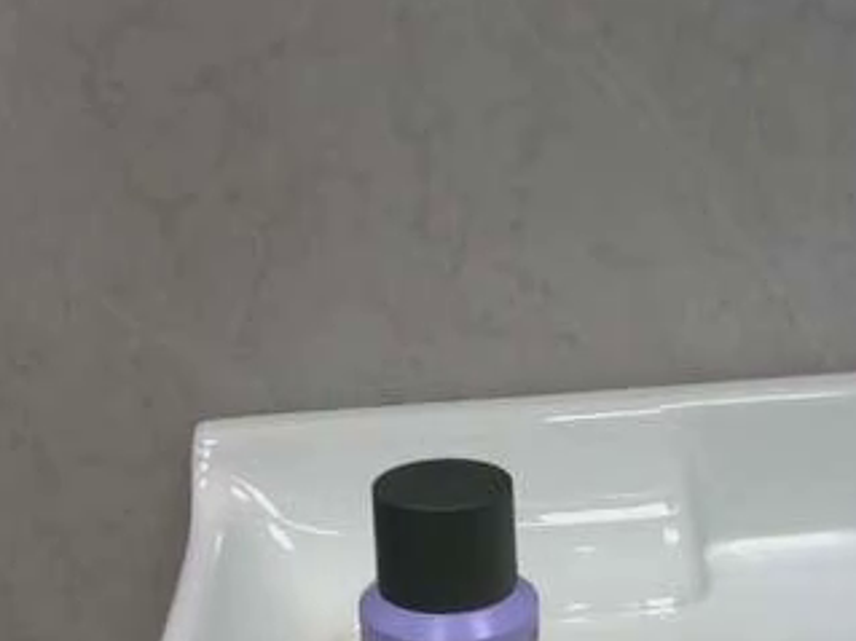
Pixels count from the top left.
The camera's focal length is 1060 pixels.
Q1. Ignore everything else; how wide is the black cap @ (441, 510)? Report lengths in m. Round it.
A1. Approximately 0.03 meters.

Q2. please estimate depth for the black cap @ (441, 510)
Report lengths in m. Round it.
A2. Approximately 0.24 meters.

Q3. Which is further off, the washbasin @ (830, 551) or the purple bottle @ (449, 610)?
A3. The washbasin.

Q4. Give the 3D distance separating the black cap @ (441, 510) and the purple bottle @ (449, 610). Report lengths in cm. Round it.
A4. Approximately 2 centimeters.

